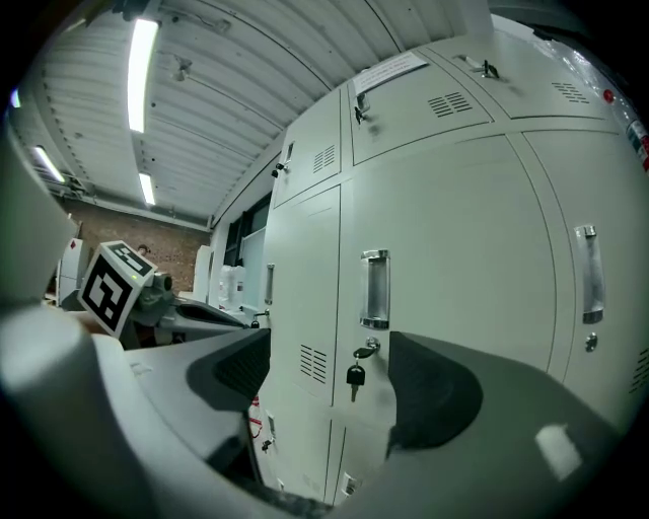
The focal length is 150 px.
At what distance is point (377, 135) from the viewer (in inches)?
9.56

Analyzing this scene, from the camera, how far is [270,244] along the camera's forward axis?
422 millimetres

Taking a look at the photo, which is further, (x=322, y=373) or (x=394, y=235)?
(x=322, y=373)

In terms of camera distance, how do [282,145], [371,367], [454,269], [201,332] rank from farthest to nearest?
[282,145], [371,367], [454,269], [201,332]

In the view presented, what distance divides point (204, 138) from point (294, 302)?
2445 millimetres

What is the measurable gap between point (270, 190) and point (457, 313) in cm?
261.7

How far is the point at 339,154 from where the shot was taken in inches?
11.91

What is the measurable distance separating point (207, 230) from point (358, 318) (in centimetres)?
487.7

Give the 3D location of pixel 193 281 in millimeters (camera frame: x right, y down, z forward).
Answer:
(-3621, 658, 3319)

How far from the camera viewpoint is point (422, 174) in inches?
7.23

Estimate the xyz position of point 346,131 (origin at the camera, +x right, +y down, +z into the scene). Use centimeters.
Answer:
(4.5, -30.0, 30.2)

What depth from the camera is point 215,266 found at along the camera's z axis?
10.089ft

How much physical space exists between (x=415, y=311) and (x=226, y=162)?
279.8 cm

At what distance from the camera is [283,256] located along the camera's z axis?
0.37 m

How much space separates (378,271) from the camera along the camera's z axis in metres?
0.21

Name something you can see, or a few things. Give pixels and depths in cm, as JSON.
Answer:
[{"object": "handle", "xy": [375, 288], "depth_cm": 20.6}]

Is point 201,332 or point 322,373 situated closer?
point 201,332

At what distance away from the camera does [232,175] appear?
7.135 feet
